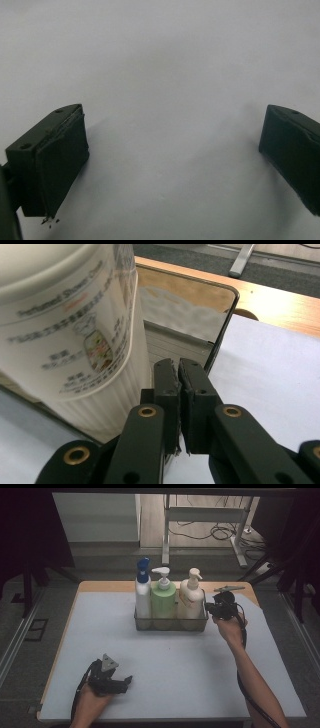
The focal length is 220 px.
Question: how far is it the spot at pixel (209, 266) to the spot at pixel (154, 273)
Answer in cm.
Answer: 126.7

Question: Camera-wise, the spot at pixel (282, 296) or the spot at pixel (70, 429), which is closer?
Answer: spot at pixel (70, 429)

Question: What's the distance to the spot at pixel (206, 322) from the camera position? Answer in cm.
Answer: 22.2

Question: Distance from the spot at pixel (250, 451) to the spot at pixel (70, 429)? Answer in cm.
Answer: 17.8

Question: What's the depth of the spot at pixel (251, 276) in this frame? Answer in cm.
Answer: 122.3

